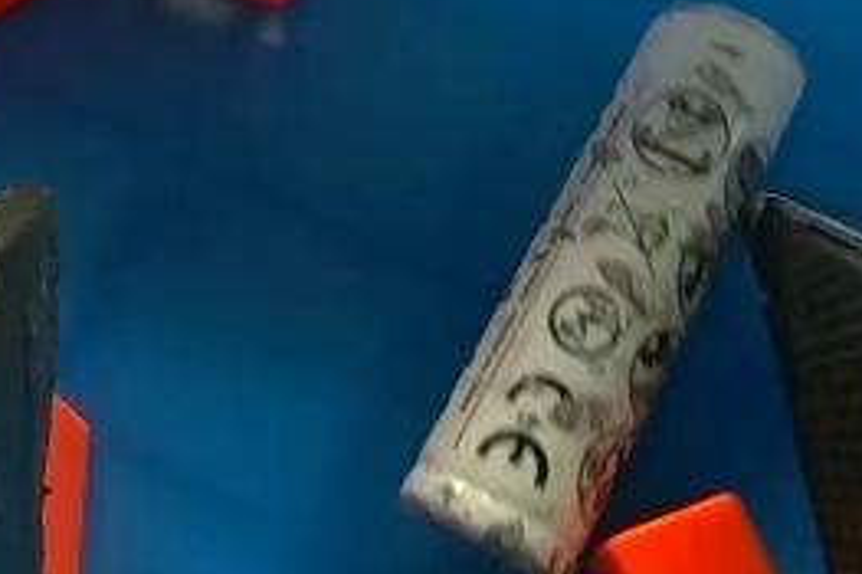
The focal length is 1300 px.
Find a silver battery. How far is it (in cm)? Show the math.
Position in the image: (604, 290)
Endpoints: (484, 538), (747, 13)
Size in pixels = √((747 - 484)² + (538 - 13)²) = 587 px
Real size ≈ 4.7 cm
Depth = focal length · real size / size in pixels = 1300 · 4.7 / 587 = 10.4 cm
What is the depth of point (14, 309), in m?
0.085
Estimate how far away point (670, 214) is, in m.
0.103
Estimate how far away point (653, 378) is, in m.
0.100
